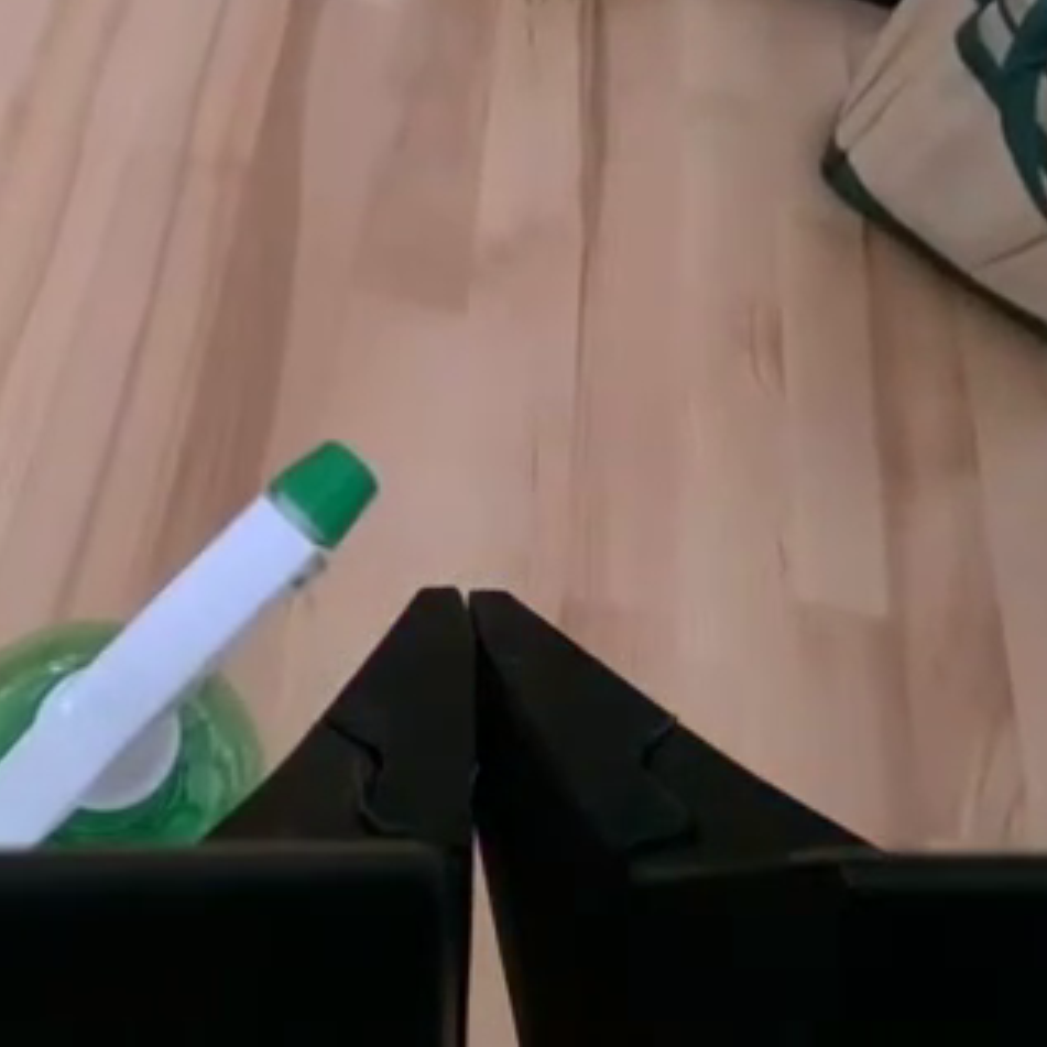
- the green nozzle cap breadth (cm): 1.6
